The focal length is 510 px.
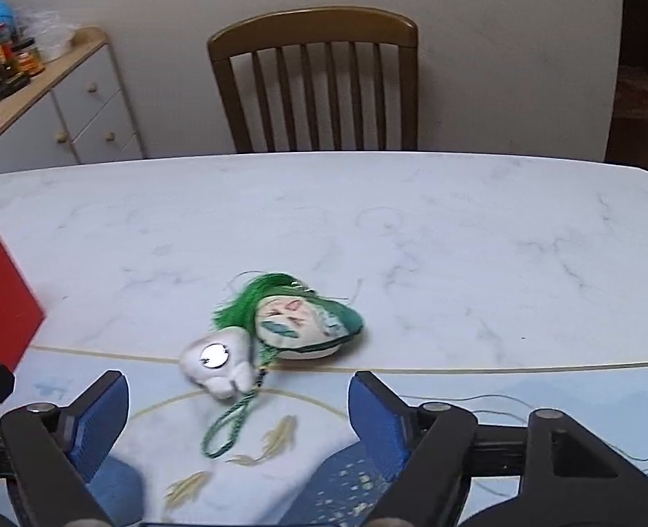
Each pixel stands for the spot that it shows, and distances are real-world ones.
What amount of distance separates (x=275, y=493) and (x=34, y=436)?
8.97 inches

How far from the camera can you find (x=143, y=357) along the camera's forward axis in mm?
363

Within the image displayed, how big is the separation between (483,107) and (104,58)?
88.9cm

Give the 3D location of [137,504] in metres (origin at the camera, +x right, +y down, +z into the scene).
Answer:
(-0.106, 0.145, 0.274)

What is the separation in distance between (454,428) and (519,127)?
1.231 m

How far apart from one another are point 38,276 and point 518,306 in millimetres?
425

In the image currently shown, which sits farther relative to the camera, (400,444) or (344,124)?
(344,124)

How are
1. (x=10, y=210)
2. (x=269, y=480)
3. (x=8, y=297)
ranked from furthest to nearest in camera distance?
1. (x=10, y=210)
2. (x=8, y=297)
3. (x=269, y=480)

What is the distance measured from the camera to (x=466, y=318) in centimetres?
36.1

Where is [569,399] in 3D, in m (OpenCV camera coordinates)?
(0.159, 0.084, 0.300)

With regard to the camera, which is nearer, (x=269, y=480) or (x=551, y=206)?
(x=269, y=480)

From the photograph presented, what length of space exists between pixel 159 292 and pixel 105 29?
929 millimetres

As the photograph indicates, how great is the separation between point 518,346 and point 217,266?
0.816 ft

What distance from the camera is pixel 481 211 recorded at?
453mm

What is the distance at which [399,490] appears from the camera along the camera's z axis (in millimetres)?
69

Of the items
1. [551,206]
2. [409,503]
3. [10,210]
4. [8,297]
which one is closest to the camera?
[409,503]

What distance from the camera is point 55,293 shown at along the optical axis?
428 millimetres

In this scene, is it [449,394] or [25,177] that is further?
[25,177]

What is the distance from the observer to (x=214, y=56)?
0.973 m

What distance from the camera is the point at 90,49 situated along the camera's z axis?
3.327 ft

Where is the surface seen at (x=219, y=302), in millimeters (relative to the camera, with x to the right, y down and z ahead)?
(-81, 30, 401)

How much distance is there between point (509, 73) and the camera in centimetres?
109.2

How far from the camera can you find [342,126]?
1135mm
